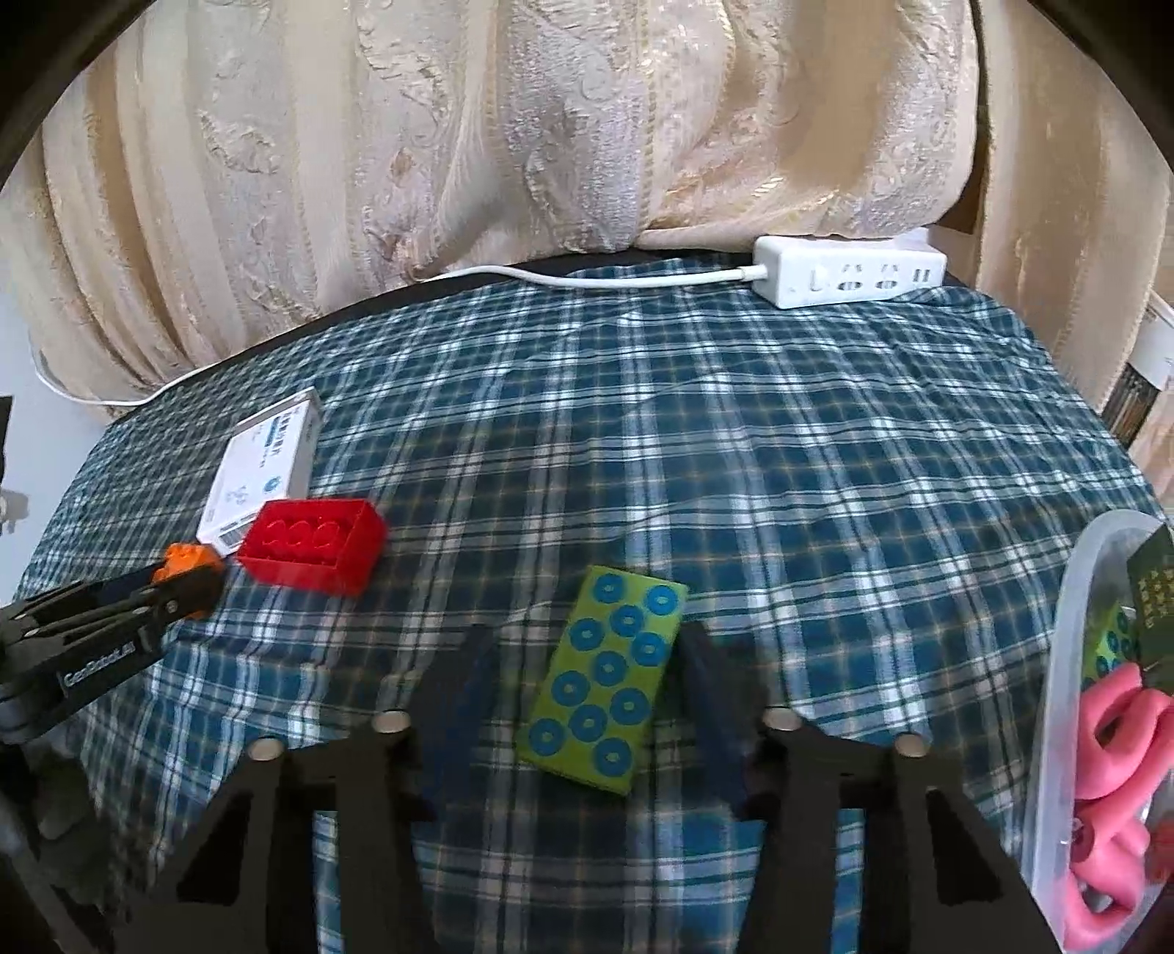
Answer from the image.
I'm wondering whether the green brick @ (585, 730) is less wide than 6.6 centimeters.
Yes.
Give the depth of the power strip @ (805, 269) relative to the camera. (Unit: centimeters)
23.5 centimeters.
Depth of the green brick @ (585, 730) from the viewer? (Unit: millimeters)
106 millimeters.
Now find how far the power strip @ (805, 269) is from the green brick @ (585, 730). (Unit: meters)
0.285 meters.
